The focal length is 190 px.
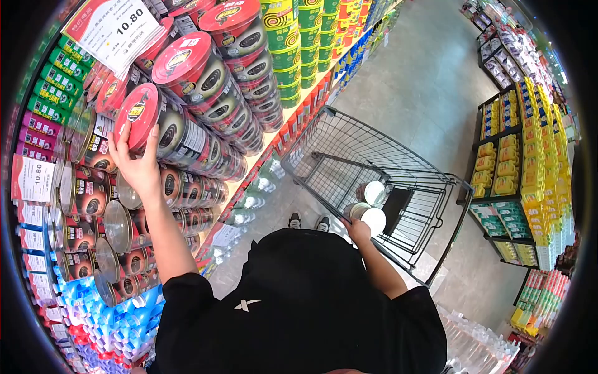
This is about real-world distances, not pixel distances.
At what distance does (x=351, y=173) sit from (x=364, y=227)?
1.603 feet

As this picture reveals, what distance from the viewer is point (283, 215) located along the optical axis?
146.1 cm

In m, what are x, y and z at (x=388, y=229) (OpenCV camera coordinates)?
(0.460, 0.205, 0.839)

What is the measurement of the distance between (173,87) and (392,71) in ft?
6.72

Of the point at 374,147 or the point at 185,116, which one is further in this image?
the point at 374,147

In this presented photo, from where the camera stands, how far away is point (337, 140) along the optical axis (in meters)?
1.06

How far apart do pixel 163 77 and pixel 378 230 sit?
988 mm

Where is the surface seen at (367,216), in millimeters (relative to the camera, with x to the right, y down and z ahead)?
(379, 148, 924)

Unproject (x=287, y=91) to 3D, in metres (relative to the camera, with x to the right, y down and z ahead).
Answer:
(-0.027, -0.386, 0.698)

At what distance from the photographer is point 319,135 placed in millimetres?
1047

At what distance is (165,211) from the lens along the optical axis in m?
0.29

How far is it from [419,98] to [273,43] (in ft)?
5.87

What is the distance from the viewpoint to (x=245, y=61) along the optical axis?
378mm

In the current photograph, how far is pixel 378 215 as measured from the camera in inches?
34.83

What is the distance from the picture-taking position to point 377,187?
0.98 metres

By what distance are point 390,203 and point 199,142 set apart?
3.057ft

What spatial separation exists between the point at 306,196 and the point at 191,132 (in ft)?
3.97

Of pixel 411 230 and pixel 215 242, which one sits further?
pixel 215 242

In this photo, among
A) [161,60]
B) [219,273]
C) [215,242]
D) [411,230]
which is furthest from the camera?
[219,273]

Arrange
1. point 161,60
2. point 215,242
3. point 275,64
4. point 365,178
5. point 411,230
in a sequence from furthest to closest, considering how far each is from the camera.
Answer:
point 365,178, point 215,242, point 411,230, point 275,64, point 161,60

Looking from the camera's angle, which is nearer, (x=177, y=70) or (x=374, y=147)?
(x=177, y=70)

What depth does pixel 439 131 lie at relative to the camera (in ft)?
4.74

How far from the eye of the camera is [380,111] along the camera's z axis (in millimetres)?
1595
